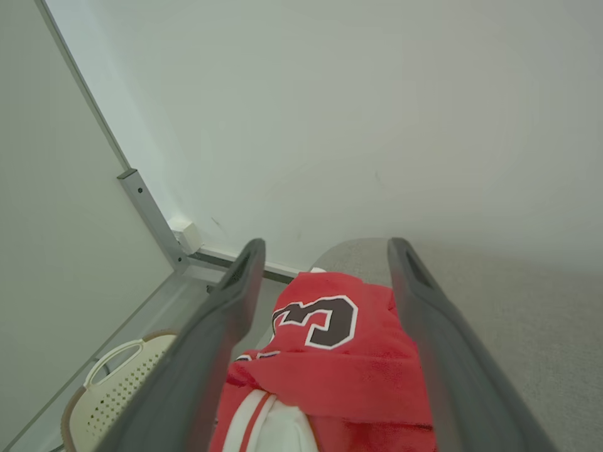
Question: At what distance from the camera does the cream perforated basket at pixel 120,383 appear, in millimetres?
Answer: Somewhere near 617 millimetres.

Question: i need the depth for the point at 420,154
(in millimetres)
Answer: Depth: 471 millimetres.

Question: Depth of the metal frame post at pixel 149,213 from the viewer, in millimetres?
Answer: Close to 778 millimetres.

Question: Please determine how far apart the cream perforated basket at pixel 120,383 and the garment at pixel 340,351 are. (in millimetres)
Answer: It's about 640 millimetres.

Question: Checking: how far is the garment at pixel 340,351 from my camera right now, in millimetres?
Answer: 175 millimetres, roughly.

